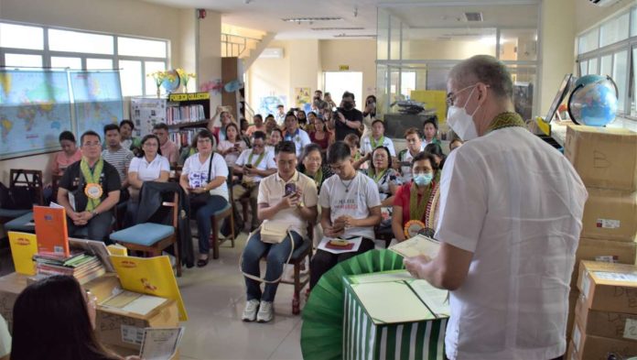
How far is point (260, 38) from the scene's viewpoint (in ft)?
46.4

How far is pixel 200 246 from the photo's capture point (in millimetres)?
5227

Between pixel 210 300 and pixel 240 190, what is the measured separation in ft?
6.85

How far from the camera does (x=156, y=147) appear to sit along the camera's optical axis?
5488 mm

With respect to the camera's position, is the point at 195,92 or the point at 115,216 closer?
the point at 115,216

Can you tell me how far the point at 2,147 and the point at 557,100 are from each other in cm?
576

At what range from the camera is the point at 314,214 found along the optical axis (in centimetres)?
414

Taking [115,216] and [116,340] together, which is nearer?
[116,340]

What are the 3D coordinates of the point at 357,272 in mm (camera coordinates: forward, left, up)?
(2072, -154, -365)

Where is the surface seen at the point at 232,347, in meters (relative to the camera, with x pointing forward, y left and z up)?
(3.50, 0.58, -1.12)

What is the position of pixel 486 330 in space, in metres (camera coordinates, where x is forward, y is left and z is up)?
(1.44, -0.46, -0.41)

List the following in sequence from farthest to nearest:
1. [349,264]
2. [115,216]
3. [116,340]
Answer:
[115,216], [116,340], [349,264]

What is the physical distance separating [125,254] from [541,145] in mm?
2343

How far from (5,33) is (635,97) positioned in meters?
6.51

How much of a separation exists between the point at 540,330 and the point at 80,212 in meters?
4.27

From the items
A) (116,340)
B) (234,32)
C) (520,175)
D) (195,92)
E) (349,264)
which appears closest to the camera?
(520,175)

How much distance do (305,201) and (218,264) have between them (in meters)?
1.56

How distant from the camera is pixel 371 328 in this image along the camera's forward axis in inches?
68.5

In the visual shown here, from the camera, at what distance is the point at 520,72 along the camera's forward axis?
7445 millimetres

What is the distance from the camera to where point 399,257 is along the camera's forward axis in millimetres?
2119

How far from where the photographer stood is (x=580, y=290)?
8.82 ft

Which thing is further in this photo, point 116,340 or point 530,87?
point 530,87

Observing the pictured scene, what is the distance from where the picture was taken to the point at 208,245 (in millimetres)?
5258
